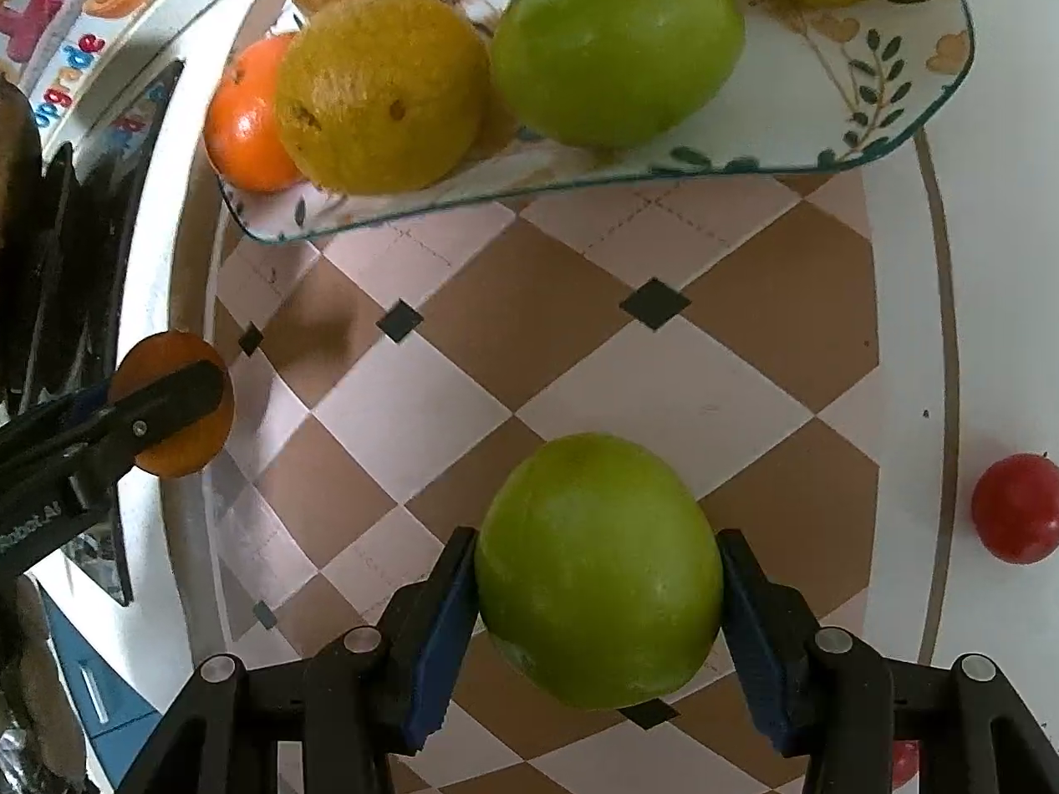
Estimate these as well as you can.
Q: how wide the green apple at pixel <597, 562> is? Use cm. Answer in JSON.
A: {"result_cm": 4.7}
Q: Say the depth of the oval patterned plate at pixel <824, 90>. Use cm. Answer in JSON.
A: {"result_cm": 11.5}
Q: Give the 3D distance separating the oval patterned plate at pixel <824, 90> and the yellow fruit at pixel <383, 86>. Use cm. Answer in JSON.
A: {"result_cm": 11.6}
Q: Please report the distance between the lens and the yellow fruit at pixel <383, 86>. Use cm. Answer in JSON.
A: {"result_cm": 9.5}
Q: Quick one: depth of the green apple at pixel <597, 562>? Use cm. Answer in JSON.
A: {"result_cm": 8.5}
